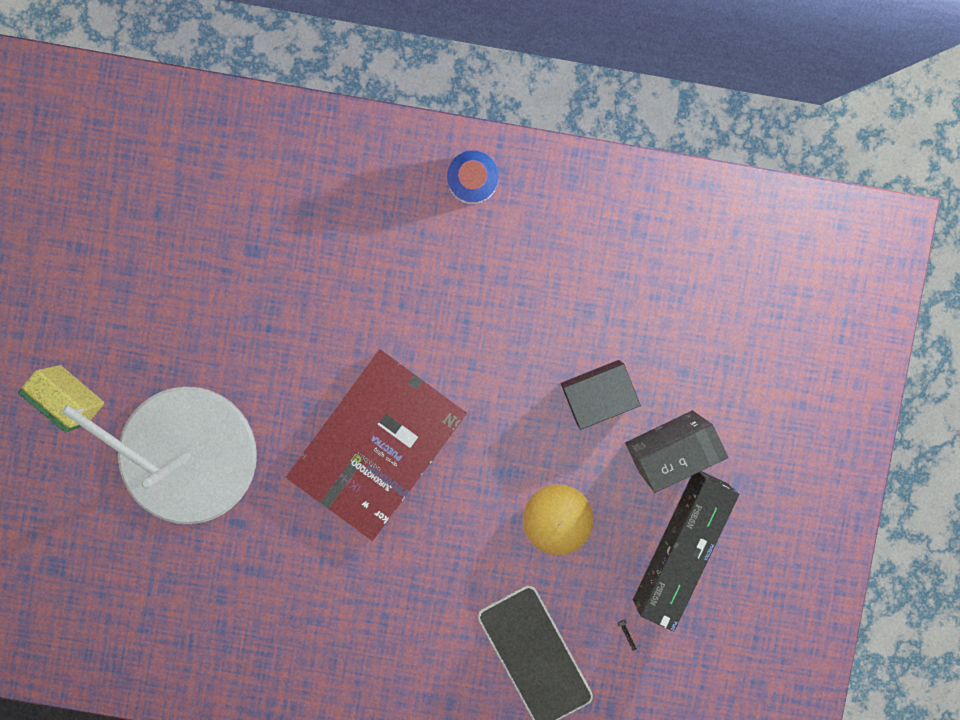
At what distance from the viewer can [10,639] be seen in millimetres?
2020

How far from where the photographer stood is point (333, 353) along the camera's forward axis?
6.568 feet

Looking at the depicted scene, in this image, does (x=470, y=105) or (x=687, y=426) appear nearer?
(x=687, y=426)

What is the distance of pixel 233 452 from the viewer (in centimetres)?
199.4

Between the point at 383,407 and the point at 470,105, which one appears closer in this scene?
the point at 383,407

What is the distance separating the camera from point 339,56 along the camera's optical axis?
114.01 inches

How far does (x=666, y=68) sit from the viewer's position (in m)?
2.773

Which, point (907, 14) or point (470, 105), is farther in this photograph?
point (470, 105)

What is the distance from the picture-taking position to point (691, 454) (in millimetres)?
1835

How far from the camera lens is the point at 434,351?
2.002 meters

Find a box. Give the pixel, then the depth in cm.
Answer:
(684,549), 191.8 cm

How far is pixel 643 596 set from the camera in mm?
1959

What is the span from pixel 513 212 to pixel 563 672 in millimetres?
523

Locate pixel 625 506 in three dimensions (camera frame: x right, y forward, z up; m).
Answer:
(0.165, 2.013, -0.166)

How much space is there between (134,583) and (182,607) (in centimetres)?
6.1

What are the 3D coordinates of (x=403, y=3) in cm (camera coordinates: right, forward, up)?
(-11.0, 255.3, 51.2)

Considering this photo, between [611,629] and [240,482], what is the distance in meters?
0.452

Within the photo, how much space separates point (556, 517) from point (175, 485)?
1.410ft
